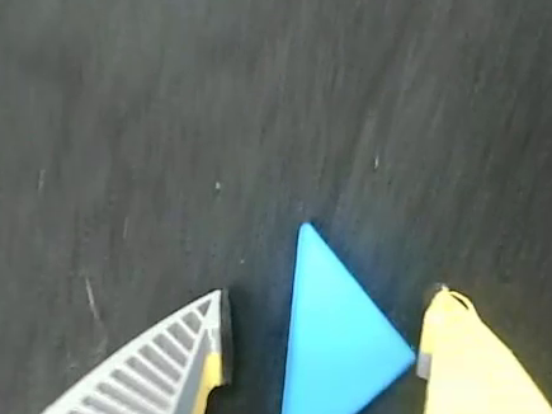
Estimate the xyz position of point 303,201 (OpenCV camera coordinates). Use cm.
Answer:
(0.6, -0.1, 11.4)

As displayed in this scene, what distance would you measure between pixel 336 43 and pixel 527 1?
39 millimetres

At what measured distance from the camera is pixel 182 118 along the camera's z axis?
0.114m

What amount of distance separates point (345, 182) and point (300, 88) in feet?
0.069

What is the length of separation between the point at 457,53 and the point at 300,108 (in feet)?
0.110

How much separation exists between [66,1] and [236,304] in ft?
0.225

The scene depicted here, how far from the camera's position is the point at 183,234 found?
0.371ft

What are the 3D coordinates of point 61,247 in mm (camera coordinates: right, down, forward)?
(-42, 8, 112)

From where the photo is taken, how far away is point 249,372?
0.112 metres

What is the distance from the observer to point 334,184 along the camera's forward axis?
0.377 feet

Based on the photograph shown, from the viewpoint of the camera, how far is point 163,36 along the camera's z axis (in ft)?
0.379

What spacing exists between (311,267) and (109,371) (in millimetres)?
42

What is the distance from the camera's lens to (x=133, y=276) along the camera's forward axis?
112 mm

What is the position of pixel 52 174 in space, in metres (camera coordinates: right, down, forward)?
(-0.044, -0.006, 0.113)

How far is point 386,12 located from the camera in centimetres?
11.7

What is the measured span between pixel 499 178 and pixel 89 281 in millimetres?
84

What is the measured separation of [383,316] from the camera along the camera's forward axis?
112mm

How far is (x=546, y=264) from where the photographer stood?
0.115 m
